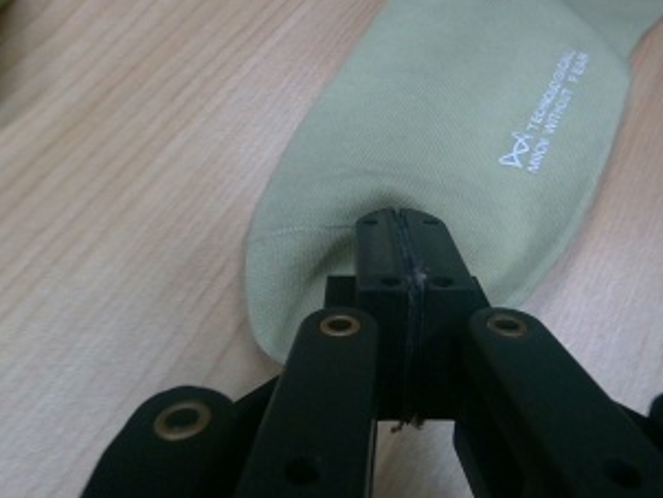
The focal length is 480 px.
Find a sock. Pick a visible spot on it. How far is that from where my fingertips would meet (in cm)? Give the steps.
Where the fingertips would meet: pixel (394, 262), depth: about 11.2 cm
Sock: pixel (462, 119), depth: about 11.4 cm
Ahead = object depth - fingertip depth = 11.4 - 11.2 = 0.2 cm
Right of the fingertips: about 1.7 cm
Down from the fingertips: about -3.4 cm
Distance = sqrt(ahead^2 + right^2 + down^2) = sqrt(0.2^2 + 1.7^2 + (-3.4)^2) = 3.8 cm
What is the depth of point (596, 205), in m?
0.125
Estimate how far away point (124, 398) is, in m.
0.100
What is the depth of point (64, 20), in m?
0.144
